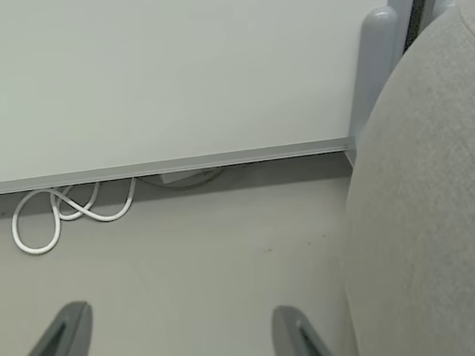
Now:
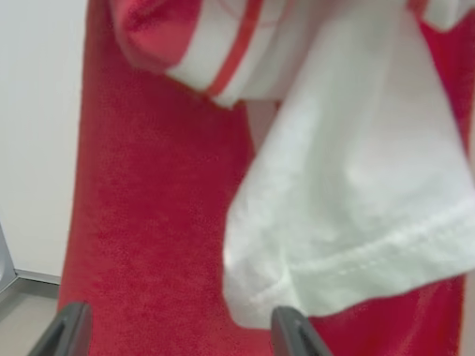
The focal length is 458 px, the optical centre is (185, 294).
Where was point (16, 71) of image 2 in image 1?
out of view
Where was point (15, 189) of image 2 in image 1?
out of view
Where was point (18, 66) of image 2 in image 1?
out of view
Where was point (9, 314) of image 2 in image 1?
out of view
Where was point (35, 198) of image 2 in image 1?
out of view
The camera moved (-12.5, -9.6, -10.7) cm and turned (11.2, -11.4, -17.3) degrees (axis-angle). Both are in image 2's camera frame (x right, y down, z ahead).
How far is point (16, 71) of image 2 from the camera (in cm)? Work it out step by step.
In image 1: out of view, so can't triangulate
Estimated depth ~ 70.0 cm
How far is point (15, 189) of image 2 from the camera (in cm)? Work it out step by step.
In image 1: out of view, so can't triangulate
Estimated depth ~ 83.7 cm
